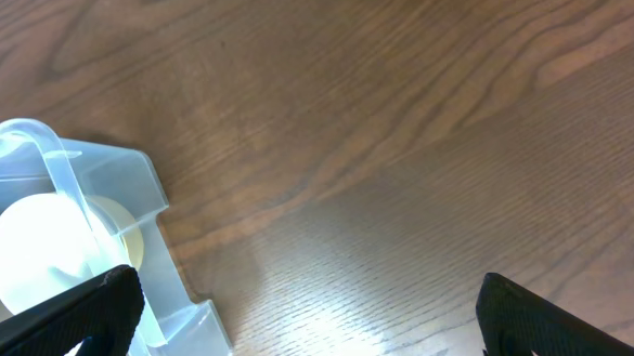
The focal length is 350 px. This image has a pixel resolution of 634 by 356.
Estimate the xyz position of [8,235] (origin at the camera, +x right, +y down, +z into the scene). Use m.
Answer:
(-0.262, 0.049, 0.287)

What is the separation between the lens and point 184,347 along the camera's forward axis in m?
0.286

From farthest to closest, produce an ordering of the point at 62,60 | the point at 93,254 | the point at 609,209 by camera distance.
the point at 62,60
the point at 609,209
the point at 93,254

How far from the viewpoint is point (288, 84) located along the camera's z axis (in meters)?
0.329

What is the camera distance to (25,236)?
287mm

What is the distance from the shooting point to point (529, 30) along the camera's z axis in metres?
0.308

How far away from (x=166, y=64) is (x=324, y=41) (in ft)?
0.513

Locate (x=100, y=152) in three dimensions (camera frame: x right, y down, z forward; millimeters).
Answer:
(-194, -23, 306)

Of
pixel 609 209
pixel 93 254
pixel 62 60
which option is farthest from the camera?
pixel 62 60

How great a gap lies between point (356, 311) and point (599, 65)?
0.308 m

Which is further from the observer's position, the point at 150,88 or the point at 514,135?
the point at 150,88

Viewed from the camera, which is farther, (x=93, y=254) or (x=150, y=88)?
(x=150, y=88)

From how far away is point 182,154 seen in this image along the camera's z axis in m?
0.344

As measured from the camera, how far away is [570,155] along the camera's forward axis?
31.5 cm

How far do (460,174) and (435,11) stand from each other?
14.8cm

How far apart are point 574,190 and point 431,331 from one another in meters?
0.181

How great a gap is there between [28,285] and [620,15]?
561 millimetres

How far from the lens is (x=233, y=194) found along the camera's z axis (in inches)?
13.50

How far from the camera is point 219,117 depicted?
1.106 feet

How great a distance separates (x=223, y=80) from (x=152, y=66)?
0.246 feet

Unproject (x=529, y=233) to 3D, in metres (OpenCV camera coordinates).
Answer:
(0.192, 0.050, 0.323)

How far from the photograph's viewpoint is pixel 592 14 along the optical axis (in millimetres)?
303
